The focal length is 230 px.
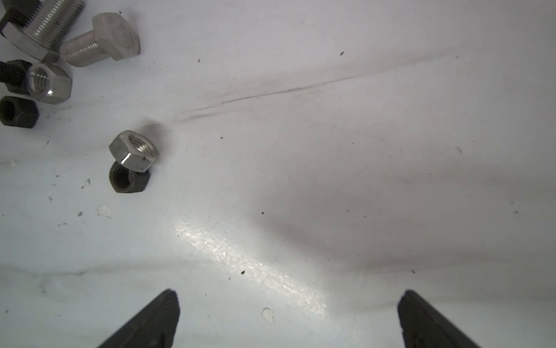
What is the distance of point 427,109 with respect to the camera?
4.79 inches

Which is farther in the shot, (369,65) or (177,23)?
(177,23)

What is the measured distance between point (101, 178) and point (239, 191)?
106mm

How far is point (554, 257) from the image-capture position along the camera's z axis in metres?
0.11

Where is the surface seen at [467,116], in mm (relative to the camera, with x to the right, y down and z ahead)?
(102, -29, 117)

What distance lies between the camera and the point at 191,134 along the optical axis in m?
0.15

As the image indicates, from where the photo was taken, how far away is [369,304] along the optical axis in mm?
132

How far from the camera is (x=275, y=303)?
0.15m

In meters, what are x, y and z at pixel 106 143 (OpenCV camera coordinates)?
(-0.123, -0.021, 0.169)

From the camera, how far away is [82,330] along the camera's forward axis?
0.18 m

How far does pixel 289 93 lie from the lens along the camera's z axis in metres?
0.14

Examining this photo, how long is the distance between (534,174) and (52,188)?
31.4 cm

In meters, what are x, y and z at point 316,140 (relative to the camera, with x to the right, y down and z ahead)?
(0.024, -0.019, 0.136)

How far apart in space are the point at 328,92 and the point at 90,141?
0.17m

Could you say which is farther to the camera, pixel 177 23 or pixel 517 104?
pixel 177 23

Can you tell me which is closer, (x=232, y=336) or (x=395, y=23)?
(x=395, y=23)

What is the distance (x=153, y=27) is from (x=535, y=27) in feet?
0.72

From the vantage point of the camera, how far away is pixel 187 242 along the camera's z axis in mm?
158

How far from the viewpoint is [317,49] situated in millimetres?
133

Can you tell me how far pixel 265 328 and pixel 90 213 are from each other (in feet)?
0.49

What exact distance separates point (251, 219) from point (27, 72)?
198 mm
